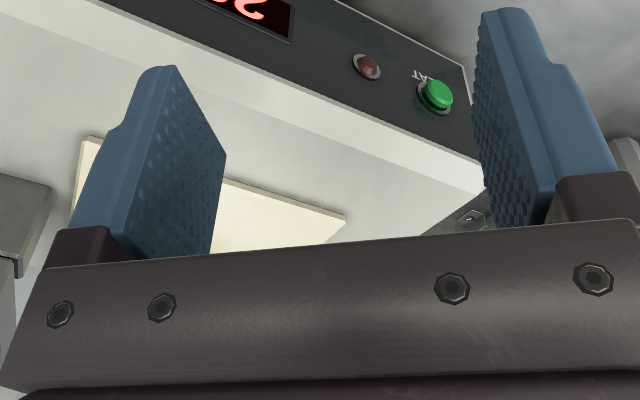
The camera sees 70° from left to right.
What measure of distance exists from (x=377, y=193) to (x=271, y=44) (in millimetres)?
107

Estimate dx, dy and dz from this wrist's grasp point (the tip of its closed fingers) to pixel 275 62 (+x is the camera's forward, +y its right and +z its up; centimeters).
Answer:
(10.1, -2.6, 4.0)

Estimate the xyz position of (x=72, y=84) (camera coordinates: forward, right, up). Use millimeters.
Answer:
(212, -115, 54)

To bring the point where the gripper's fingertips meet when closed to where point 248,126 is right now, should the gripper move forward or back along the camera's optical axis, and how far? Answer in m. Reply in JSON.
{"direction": "forward", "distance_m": 0.105}

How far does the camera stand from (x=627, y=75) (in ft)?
1.150

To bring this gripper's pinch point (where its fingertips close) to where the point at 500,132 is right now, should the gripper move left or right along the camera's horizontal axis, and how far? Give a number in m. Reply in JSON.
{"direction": "right", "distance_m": 0.035}

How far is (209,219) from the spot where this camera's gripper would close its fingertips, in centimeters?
5.0

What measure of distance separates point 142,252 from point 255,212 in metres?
0.188

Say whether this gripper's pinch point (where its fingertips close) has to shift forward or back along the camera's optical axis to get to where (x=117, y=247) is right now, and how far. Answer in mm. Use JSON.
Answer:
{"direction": "back", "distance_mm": 36}

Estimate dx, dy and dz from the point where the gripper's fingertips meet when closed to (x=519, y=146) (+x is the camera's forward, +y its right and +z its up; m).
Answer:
(-0.043, 0.034, -0.020)

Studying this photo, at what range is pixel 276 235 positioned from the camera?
1.011ft

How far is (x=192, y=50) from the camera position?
208mm

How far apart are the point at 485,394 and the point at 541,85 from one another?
0.200 feet

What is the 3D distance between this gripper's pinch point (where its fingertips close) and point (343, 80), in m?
0.127

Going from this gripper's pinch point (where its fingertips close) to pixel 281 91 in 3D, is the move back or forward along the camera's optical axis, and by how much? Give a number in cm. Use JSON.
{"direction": "forward", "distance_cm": 9.7}

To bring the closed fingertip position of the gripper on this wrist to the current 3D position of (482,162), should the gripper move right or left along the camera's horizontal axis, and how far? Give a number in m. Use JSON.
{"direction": "right", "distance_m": 0.039}

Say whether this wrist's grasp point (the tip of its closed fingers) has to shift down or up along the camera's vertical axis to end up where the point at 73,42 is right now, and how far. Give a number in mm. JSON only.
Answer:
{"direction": "up", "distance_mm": 37}

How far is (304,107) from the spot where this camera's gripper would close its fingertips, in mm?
105

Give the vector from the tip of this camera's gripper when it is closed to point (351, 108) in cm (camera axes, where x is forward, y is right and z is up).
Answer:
(11.3, 1.3, 1.9)

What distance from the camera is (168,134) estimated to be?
0.367 ft
